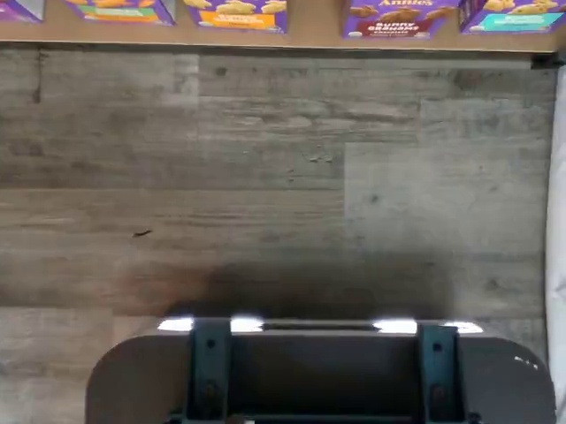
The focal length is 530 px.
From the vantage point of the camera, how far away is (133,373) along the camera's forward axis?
1.859 ft

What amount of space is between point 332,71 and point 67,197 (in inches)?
19.42

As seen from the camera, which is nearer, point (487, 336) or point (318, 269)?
point (487, 336)

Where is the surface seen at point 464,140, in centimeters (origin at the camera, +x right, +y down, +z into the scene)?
(29.3, -13.6, 90.1)

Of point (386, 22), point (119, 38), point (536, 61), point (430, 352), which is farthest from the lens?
point (536, 61)

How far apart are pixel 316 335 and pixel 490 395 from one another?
0.20 m

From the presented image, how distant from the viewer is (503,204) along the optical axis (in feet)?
2.96

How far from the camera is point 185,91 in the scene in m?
0.90

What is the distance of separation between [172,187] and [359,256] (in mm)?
339

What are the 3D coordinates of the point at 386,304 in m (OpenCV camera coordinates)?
(0.164, 0.140, 0.906)

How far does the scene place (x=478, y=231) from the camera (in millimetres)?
904

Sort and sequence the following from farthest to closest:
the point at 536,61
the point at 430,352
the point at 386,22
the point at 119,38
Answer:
the point at 536,61 → the point at 119,38 → the point at 386,22 → the point at 430,352

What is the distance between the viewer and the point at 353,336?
57.3 cm

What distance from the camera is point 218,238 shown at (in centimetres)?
90.3

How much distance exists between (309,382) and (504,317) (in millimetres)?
479

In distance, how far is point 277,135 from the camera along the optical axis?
0.90m

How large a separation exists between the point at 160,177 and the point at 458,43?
52.5 centimetres

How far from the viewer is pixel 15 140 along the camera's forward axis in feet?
2.95

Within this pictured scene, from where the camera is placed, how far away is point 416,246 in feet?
2.97

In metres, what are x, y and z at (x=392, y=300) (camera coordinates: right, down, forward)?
(0.173, 0.134, 0.906)

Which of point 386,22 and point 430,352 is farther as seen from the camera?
point 386,22

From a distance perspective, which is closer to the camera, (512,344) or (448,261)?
(512,344)

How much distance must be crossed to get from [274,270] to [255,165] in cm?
18.2
